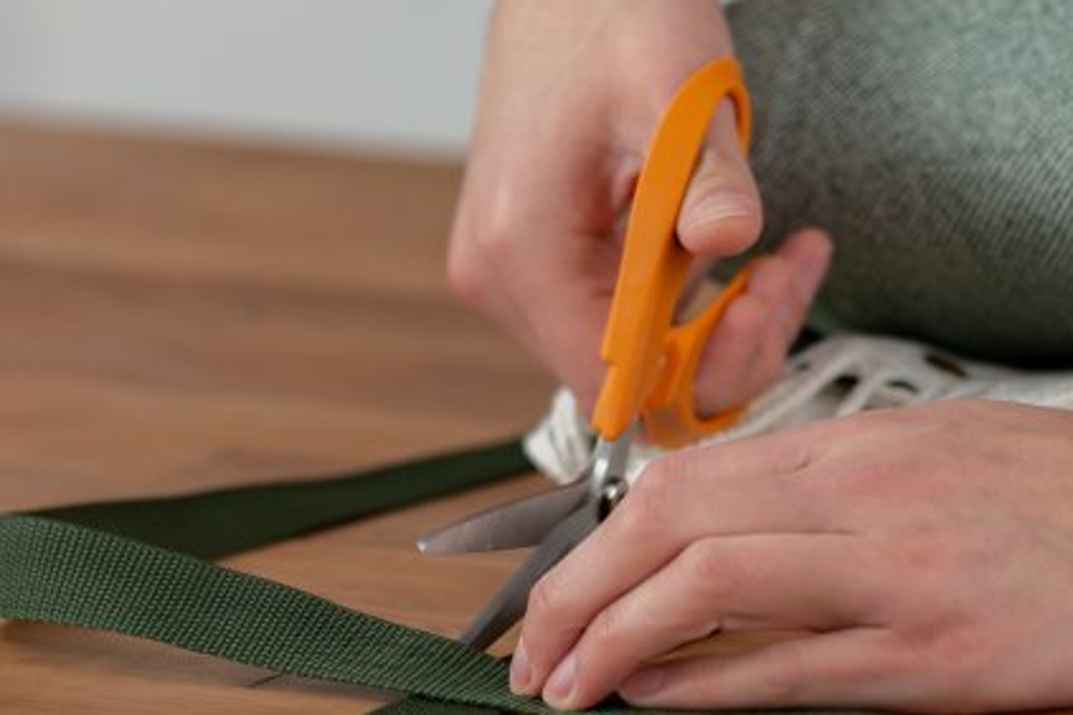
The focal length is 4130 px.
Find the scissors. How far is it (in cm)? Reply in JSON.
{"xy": [627, 363], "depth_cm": 104.7}
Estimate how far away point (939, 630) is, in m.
0.938
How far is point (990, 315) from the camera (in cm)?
120.9
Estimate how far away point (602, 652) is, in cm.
94.6
